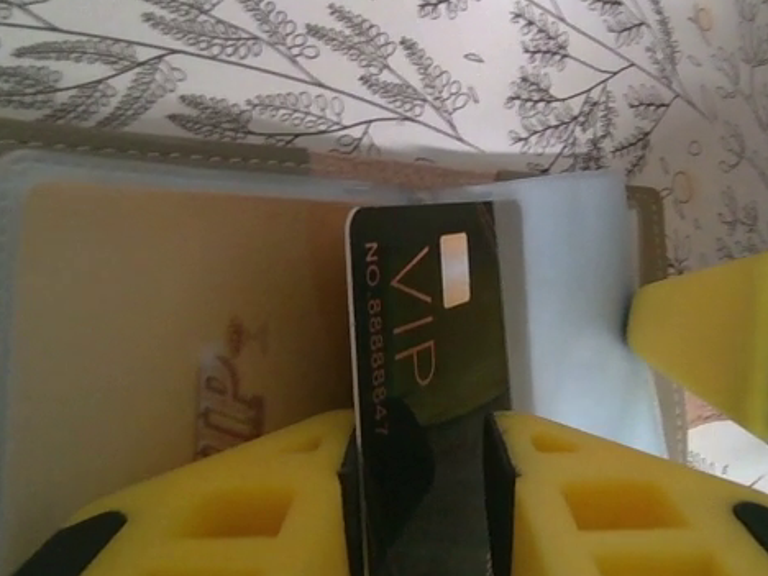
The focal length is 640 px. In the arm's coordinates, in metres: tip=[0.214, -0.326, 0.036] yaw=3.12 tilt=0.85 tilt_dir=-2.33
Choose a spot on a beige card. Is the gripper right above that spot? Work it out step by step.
Beige card: at (148, 304)
Going straight down, the gripper lands at: (428, 440)
Offset right in the image ≈ -0.037 m
Offset up in the image ≈ 0.020 m
Image right, in the arm's axes = (cos(yaw), sin(yaw)) = (cos(3.12), sin(3.12)) = (-1.000, 0.022)
Image up, in the arm's axes = (-sin(yaw), cos(yaw)) = (-0.022, -1.000)
Move = offset right × image right + offset up × image up = -0.037 × (-1.000, 0.022) + 0.020 × (-0.022, -1.000) = (0.037, -0.021) m
Goal = tip + move = (0.214, -0.326) + (0.037, -0.021) = (0.251, -0.347) m
Distance to move = √(0.037² + (-0.021)²) = 0.043 m
Lined up (within 0.02 m)? 0.043 ≥ 0.02, so no
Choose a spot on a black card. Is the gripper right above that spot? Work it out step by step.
Black card: at (435, 304)
Going straight down, the gripper lands at: (428, 440)
Offset right in the image ≈ 0.001 m
Offset up in the image ≈ 0.020 m
Image right, in the arm's axes = (cos(yaw), sin(yaw)) = (cos(3.12), sin(3.12)) = (-1.000, 0.022)
Image up, in the arm's axes = (-sin(yaw), cos(yaw)) = (-0.022, -1.000)
Move = offset right × image right + offset up × image up = 0.001 × (-1.000, 0.022) + 0.020 × (-0.022, -1.000) = (-0.001, -0.020) m
Goal = tip + move = (0.214, -0.326) + (-0.001, -0.020) = (0.213, -0.346) m
Distance to move = √((-0.001)² + (-0.020)²) = 0.02002 m
Lined up (within 0.02 m)? 0.02002 ≥ 0.02, so no
